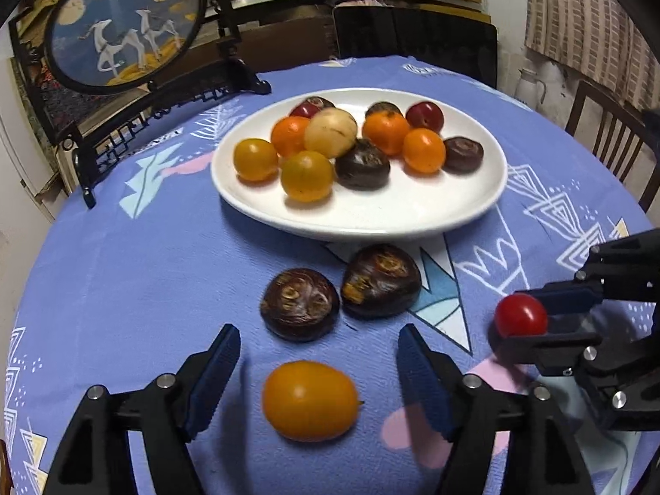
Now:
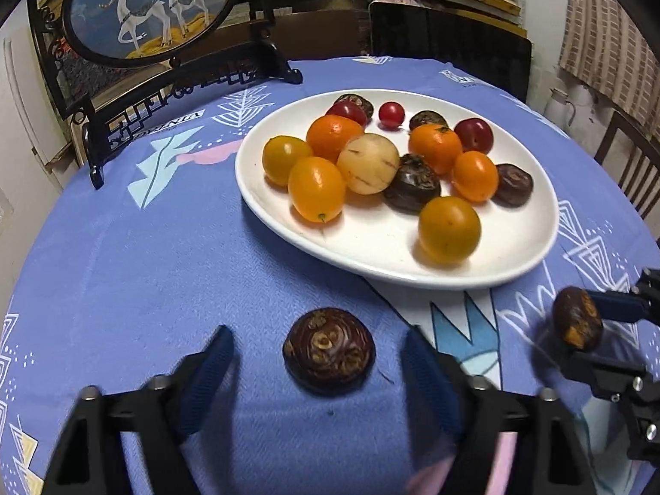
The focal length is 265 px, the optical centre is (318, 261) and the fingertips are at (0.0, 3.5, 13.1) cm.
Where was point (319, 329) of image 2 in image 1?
[286, 284]
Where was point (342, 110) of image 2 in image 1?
[301, 111]
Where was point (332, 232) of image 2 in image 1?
[296, 210]
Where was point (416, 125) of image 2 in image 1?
[369, 115]
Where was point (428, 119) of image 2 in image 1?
[380, 108]
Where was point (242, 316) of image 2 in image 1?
[225, 291]
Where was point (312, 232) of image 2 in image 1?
[278, 210]
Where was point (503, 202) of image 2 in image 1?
[454, 170]
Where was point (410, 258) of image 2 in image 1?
[363, 219]
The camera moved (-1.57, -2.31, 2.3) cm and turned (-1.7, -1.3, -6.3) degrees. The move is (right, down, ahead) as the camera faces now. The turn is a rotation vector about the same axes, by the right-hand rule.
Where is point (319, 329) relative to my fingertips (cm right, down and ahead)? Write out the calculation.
In image 1: (286, 284)
Lens distortion: small
With the camera's turn undone = (286, 284) rotated by (1.7, 1.3, 6.3) degrees = (290, 273)
Disparity in y = 273 - 329 = -56 px
Pixels from centre = 273 - 261 = 12 px
Depth = (focal length * move down - pixels from centre * move ahead) / disparity = (265 * (-2.31) - 12 * 2.3) / (-56) = (-612.15 - 27.6) / (-56) = -639.75 / (-56) = 11.4 cm
Right of the camera = (x - centre x) * depth / focal length = (319 - 318) * 11.4 / 265 = 0.0 cm
Down from the camera = (y - centre y) * depth / focal length = (329 - 261) * 11.4 / 265 = 2.9 cm
Offset = (right, down, depth) - fingertips = (0.0, 2.9, 11.4) - (0.0, 3.5, 13.1) = (0.0, -0.6, -1.7) cm
Between the fingers? yes
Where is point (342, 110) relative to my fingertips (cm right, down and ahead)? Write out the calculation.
In image 1: (301, 111)
Lens distortion: too large to triangulate
Estimated depth: about 19.9 cm
Right of the camera: about 2.0 cm
Down from the camera: about -12.9 cm
Offset = (right, down, depth) - fingertips = (2.0, -12.9, 19.9) - (0.0, 3.5, 13.1) = (2.0, -16.4, 6.8) cm
Between the fingers? no
